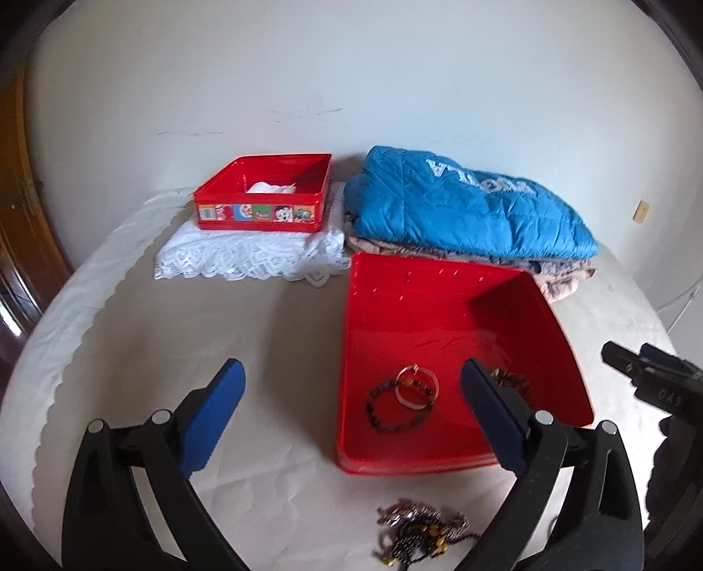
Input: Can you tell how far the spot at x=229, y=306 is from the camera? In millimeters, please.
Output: 326 mm
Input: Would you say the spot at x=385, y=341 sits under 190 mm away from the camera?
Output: no
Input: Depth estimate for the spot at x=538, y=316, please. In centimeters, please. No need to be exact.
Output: 29 cm
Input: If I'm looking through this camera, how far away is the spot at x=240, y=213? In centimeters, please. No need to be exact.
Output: 40 cm
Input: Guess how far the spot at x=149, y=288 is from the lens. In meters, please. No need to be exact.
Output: 0.34 m
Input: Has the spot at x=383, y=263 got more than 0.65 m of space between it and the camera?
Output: no
